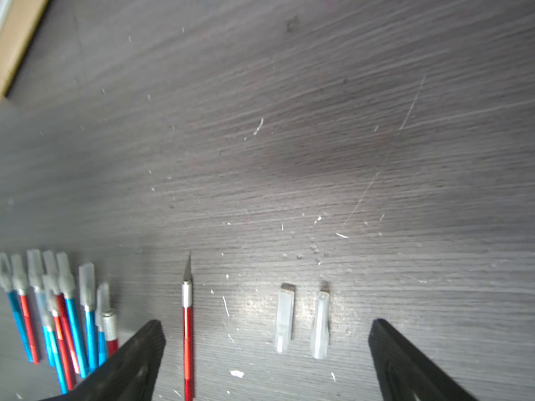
The along-axis distance from the fingertips to the translucent protective cap at 319,344 works out to 3.5 cm.
To bring the tool in line with the translucent protective cap at 319,344, nudge it right.
To line the gripper up with the translucent protective cap at 319,344 in its own frame, it must move 6.4 cm down.
